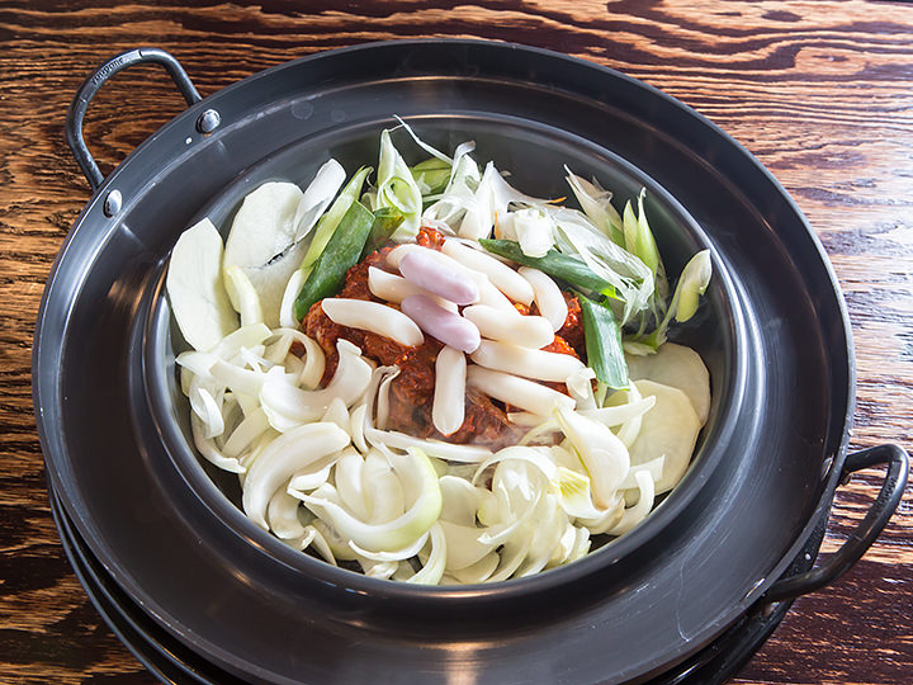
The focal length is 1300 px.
The camera's distance to the vegetable pile comes out to 64.8 centimeters.
When the white onion slice at 398,524 and the spot at 388,19 are compared by camera distance, the farther is the spot at 388,19.
Measured from the camera, the green onion at 553,265 is 69.3 centimeters away.
